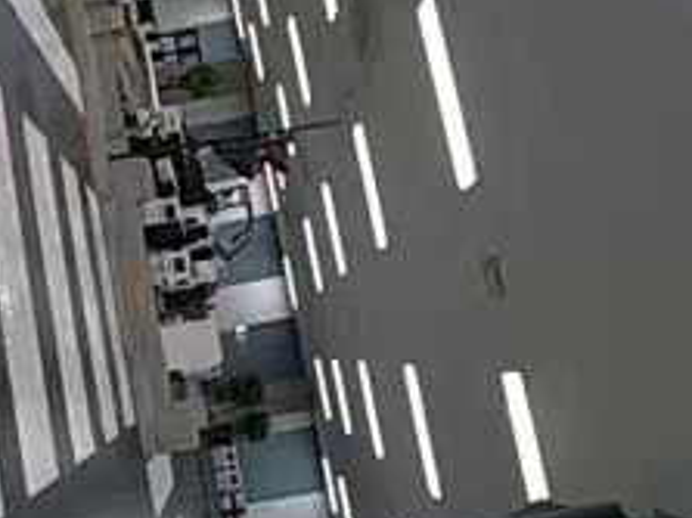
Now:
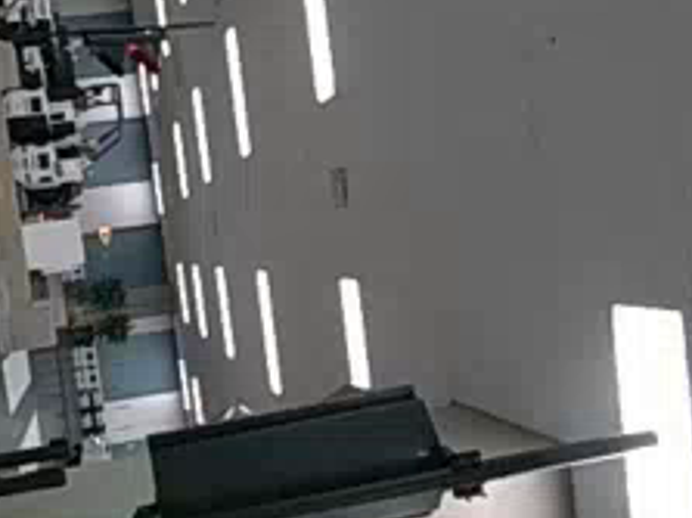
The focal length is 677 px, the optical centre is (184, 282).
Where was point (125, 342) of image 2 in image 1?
[265, 441]
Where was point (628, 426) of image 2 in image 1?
out of view
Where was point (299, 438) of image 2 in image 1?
out of view
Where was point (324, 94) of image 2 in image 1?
[465, 182]
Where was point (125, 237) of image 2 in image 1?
[260, 333]
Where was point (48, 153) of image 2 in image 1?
[182, 257]
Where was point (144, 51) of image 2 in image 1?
[270, 154]
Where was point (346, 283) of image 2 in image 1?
[508, 377]
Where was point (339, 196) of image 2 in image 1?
[492, 285]
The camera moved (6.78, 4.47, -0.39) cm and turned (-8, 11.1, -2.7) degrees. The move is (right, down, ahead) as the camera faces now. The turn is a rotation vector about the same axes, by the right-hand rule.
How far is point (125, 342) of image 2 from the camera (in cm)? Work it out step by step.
In image 1: (265, 441)
Lens distortion: small
Corrected for the turn = (265, 441) rotated by (8, -11.1, 2.7) degrees = (128, 344)
Disparity in x = 128 - 125 = 3 px, too small to triangulate
Depth by eye ≈ 1412.5 cm
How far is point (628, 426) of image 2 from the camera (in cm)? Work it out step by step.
In image 1: out of view, so can't triangulate
Depth by eye ≈ 212.2 cm
